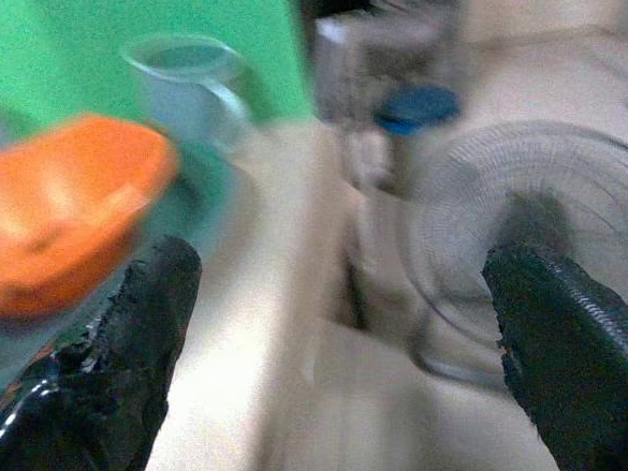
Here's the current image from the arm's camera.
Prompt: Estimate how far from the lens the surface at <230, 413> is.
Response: About 0.186 m.

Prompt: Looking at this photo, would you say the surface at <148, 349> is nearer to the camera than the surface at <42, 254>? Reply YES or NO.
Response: YES.

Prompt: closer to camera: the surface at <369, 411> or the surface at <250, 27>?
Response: The surface at <250, 27>.

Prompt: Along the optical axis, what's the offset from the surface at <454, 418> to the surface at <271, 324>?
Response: About -0.592 m.

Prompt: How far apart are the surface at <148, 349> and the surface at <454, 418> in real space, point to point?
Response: About 0.858 m.

